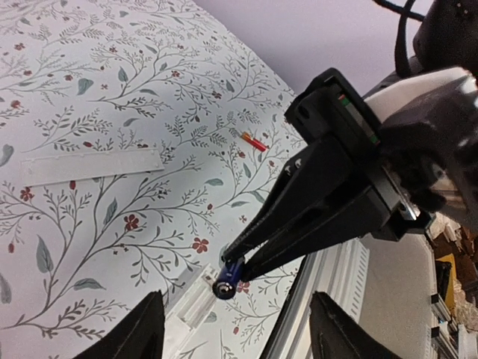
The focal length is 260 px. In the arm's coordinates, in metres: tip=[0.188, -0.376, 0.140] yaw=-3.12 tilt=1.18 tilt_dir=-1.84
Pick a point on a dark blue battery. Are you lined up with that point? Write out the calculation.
Dark blue battery: pixel (225, 286)
Spot straight below the gripper: (231, 306)
Gap right in the image: about -0.006 m
Gap up in the image: about 0.007 m
Image right, in the arm's axes = (cos(yaw), sin(yaw)) = (cos(-3.12), sin(-3.12)) = (-1.000, -0.022)
Image up, in the arm's axes = (-sin(yaw), cos(yaw)) = (0.022, -1.000)
Move = gap right * image right + gap up * image up = -0.006 * (-1.000, -0.022) + 0.007 * (0.022, -1.000) = (0.006, -0.007) m
Goal = tip + move = (0.188, -0.376) + (0.006, -0.007) = (0.194, -0.383) m
Distance to move = sqrt(0.006^2 + (-0.007)^2) = 0.009 m
Lined up (within 0.02 m)? 0.009 < 0.02, so yes
